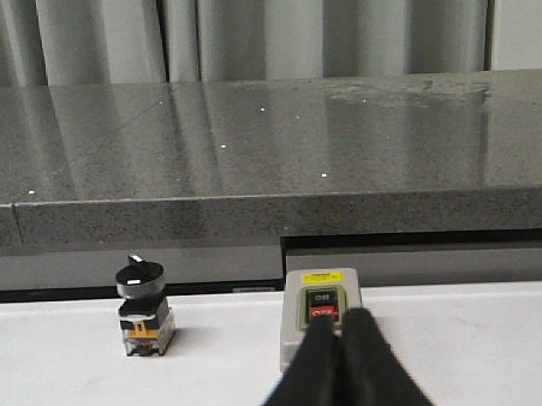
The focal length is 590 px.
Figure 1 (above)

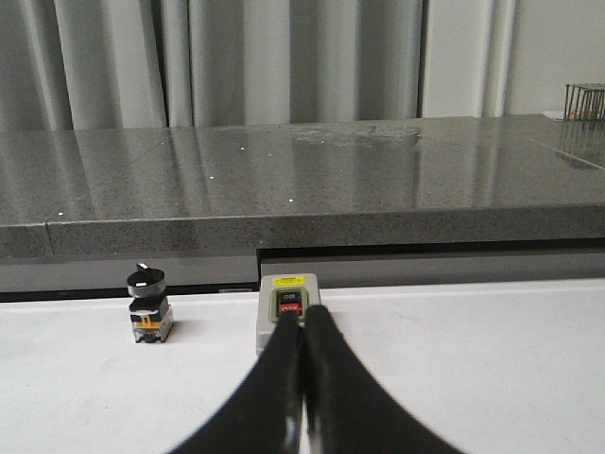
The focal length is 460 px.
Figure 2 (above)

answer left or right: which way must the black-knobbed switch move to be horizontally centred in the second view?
Right.

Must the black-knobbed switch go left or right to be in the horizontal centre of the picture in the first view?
Right.

